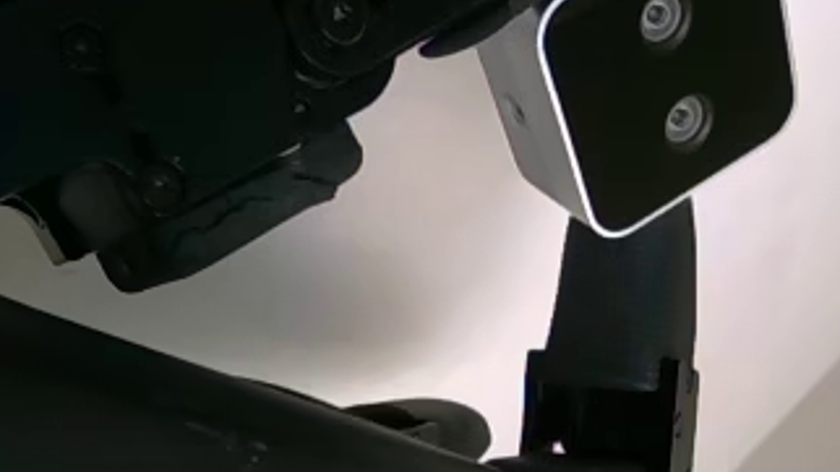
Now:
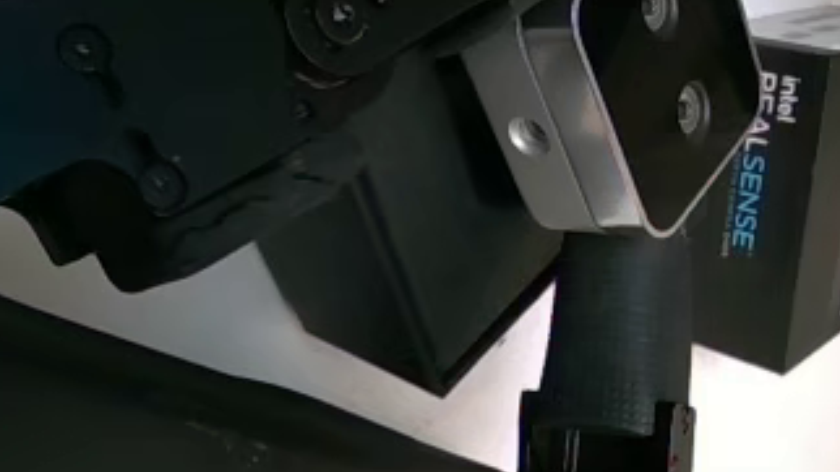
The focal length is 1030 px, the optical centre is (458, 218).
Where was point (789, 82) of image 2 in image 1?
out of view
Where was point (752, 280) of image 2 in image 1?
out of view
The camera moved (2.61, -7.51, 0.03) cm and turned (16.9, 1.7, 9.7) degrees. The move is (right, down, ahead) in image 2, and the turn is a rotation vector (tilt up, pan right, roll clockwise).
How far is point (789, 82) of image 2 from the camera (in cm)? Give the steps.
Same point in image 1: out of view, so can't triangulate
Depth ≈ 26.6 cm
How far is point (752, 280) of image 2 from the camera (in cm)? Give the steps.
Same point in image 1: out of view, so can't triangulate
Depth ≈ 28.8 cm
